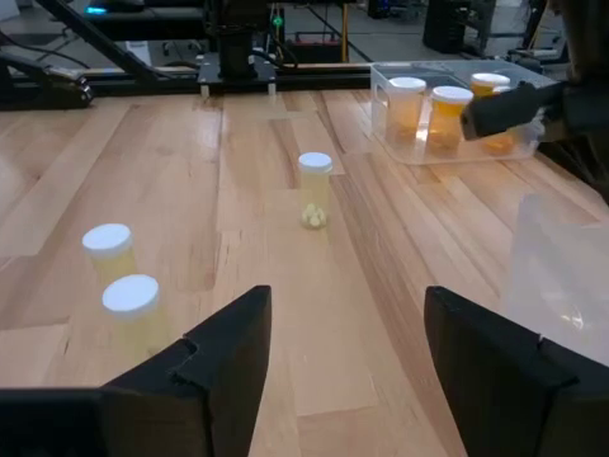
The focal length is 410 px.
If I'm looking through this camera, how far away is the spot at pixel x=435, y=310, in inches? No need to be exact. 4 inches
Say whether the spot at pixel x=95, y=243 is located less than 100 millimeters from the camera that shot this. no
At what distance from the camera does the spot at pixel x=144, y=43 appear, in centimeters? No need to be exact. 101 centimeters
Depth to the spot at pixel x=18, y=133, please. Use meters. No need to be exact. 0.53 meters
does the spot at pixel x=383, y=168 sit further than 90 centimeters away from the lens no
